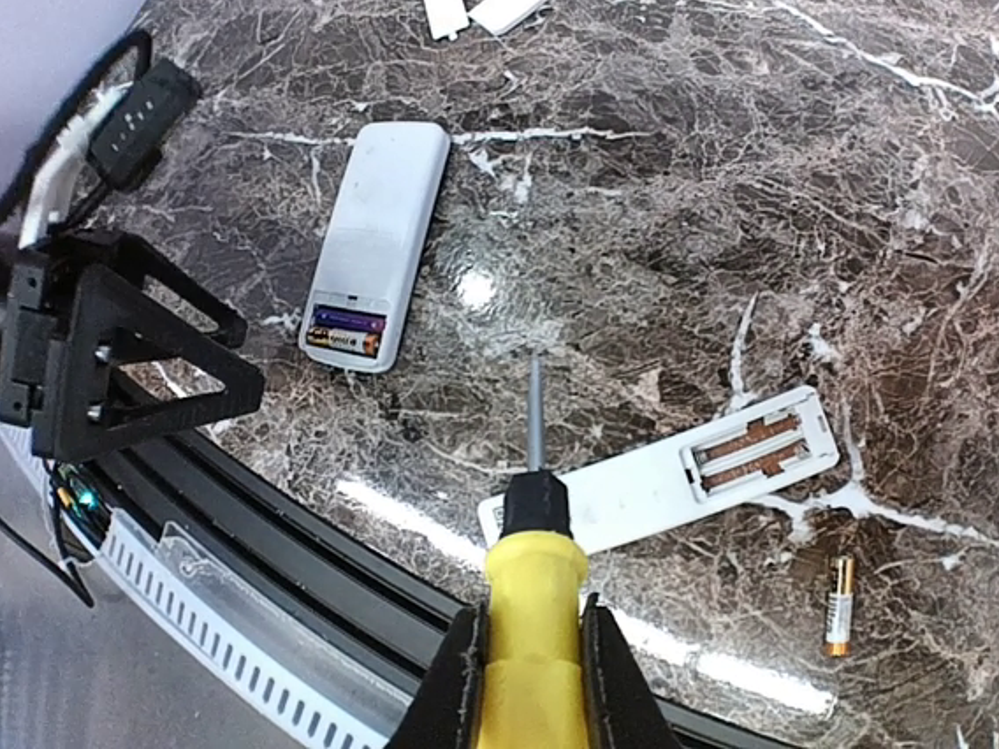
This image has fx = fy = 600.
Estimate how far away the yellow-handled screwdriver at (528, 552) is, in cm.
10.2
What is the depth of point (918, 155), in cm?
24.8
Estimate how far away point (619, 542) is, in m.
0.228
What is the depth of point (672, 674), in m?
0.228
